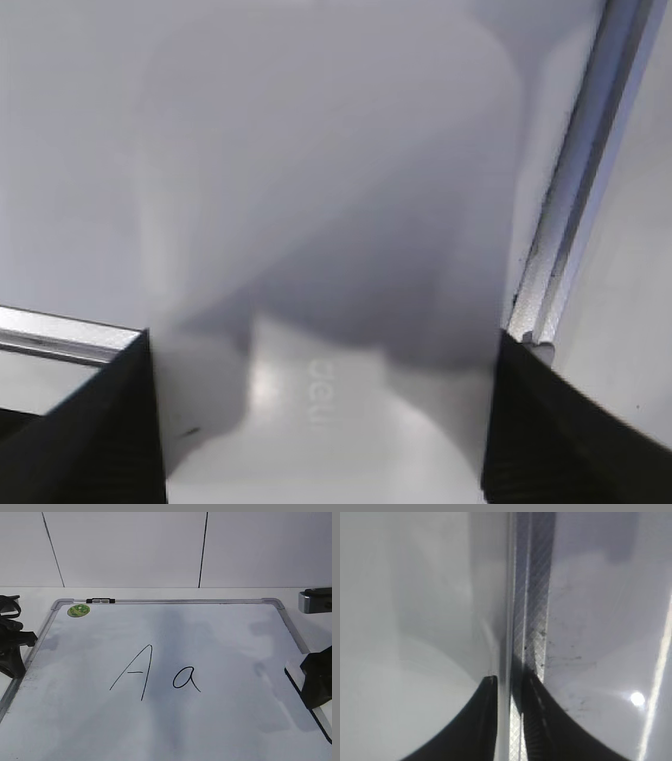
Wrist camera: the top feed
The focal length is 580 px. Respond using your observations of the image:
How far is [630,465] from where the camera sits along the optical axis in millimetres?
72

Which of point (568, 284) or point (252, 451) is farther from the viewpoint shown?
point (568, 284)

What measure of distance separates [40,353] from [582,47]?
0.779 ft

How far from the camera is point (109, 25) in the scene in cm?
20.6

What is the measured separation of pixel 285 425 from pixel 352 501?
21 millimetres

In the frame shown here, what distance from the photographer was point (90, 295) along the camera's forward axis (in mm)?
239

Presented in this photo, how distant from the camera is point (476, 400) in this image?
10.7 centimetres

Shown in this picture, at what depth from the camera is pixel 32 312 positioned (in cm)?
24.2

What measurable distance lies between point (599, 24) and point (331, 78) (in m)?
0.153

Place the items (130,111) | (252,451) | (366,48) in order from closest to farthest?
(366,48)
(252,451)
(130,111)

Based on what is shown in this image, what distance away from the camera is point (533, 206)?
221 millimetres

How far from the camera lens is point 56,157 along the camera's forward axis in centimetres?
22.2

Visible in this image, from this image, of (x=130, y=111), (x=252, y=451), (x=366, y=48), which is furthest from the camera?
(x=130, y=111)

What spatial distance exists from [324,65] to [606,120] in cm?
15.8

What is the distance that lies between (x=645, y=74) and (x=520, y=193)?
59 mm

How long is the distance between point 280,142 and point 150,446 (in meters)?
0.057

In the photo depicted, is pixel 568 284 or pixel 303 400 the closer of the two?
pixel 303 400

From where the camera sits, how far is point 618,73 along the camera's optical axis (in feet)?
0.666

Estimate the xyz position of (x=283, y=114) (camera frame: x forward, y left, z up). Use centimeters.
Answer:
(8.7, 0.8, 2.1)

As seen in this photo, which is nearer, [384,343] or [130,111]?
[384,343]

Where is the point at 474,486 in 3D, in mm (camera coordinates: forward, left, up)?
(111, -26, -44)

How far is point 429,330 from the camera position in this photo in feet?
0.324

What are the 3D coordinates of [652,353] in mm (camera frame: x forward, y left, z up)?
(245, -130, -41)
